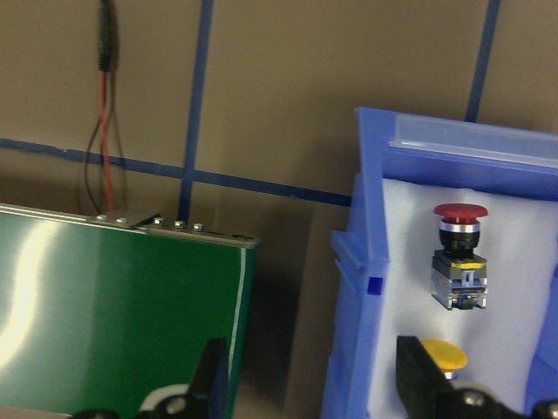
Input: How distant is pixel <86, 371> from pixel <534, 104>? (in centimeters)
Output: around 42 cm
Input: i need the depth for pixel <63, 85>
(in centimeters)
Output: around 34 cm
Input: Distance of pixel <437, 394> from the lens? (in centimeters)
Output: around 11 cm
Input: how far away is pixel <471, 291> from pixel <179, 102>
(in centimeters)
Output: around 28 cm
